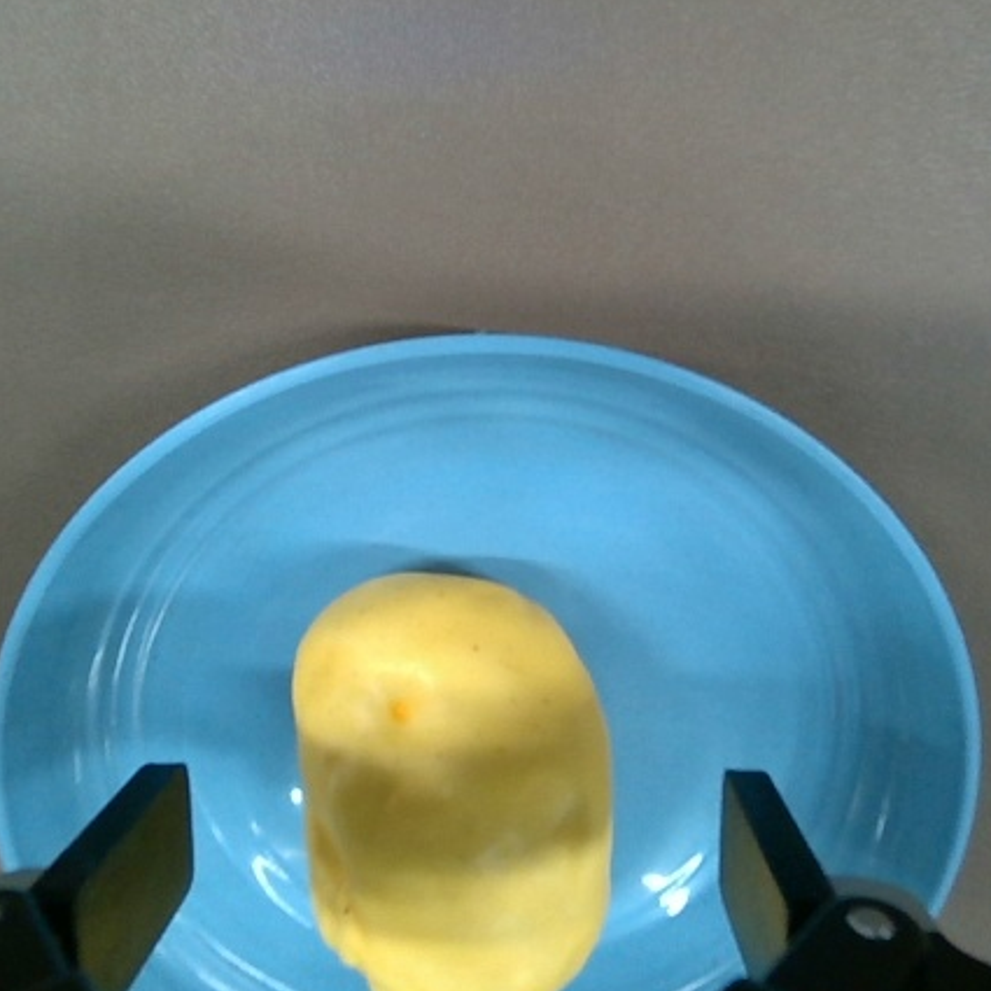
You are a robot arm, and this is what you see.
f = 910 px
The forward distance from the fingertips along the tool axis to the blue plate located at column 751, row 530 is 2.1cm.
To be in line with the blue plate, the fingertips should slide 5.6cm right.
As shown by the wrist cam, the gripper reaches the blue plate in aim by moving up.
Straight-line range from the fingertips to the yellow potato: 1.2cm.
